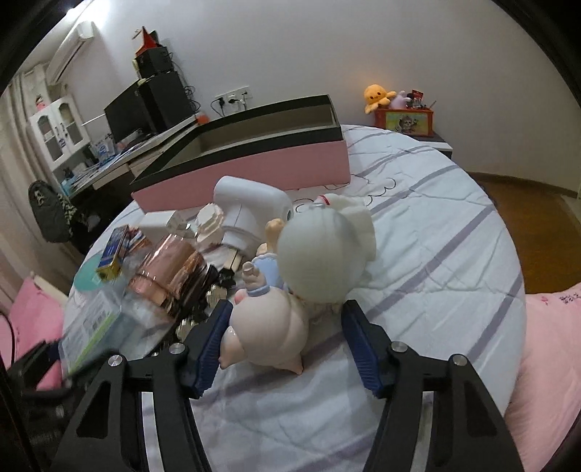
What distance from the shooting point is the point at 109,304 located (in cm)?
12.4

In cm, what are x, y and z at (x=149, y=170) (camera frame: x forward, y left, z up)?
(27.6, 20.4, 11.8)

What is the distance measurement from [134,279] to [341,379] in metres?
0.142

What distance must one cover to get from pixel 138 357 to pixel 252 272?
0.115m

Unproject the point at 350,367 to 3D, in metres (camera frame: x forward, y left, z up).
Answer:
(0.095, -0.031, -0.058)

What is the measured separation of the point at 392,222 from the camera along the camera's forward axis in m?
0.154

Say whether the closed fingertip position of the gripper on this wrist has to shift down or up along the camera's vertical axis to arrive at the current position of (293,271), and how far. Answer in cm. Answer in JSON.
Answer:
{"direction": "up", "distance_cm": 2.7}

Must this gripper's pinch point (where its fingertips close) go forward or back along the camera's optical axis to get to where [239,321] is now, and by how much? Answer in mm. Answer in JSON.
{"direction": "back", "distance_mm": 38}

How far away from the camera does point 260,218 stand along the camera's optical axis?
0.152 metres

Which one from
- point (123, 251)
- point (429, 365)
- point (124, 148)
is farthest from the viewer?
point (124, 148)

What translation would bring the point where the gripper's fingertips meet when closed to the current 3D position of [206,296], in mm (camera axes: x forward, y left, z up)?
(9, 53, 5)

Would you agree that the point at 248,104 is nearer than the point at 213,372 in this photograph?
No

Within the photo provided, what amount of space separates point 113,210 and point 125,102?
89.9 cm

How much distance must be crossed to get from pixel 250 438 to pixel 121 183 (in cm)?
256.8

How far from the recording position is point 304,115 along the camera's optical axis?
0.351 meters

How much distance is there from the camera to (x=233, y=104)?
1.187m

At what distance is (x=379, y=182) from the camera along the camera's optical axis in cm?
19.4

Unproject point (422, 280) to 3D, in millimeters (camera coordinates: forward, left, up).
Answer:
(115, -82, -19)

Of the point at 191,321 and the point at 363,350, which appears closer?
the point at 363,350

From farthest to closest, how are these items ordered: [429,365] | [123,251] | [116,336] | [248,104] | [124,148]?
[124,148]
[248,104]
[123,251]
[116,336]
[429,365]

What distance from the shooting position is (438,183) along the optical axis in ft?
0.565

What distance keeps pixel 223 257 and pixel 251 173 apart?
0.301 ft

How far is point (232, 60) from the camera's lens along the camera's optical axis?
963mm

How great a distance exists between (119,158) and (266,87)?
41.23 inches

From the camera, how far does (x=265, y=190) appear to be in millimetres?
151

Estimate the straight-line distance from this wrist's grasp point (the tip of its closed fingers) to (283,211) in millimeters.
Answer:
67

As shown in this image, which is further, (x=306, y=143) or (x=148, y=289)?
(x=306, y=143)
